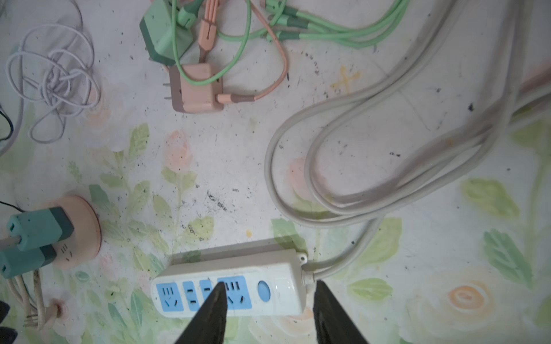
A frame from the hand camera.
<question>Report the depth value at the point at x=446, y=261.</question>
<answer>16.6 cm.</answer>
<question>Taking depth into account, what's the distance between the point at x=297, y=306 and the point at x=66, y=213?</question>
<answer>33.3 cm.</answer>
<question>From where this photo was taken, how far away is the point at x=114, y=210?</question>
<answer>28.4 cm.</answer>
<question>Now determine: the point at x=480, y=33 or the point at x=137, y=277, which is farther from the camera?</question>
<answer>The point at x=137, y=277.</answer>
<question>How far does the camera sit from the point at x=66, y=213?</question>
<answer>27.2 cm.</answer>
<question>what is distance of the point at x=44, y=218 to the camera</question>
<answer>25.1 cm.</answer>
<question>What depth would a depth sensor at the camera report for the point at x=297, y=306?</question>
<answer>18.2 cm.</answer>
